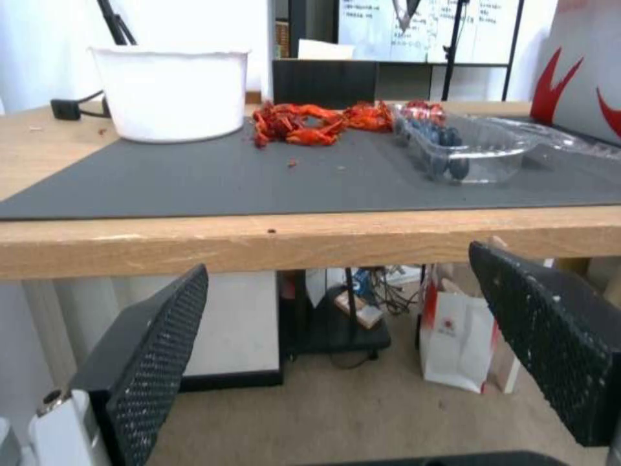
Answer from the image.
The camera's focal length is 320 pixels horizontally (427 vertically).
In this image, the depth of the container near <453, 152> is roughly 28.6 cm.
The camera is separated from pixel <57, 371> by 85.2 cm.
The distance from the camera to pixel <441, 359> is 112.9 cm.
Pixel <151, 197> appears at a camera distance of 27.6 cm.
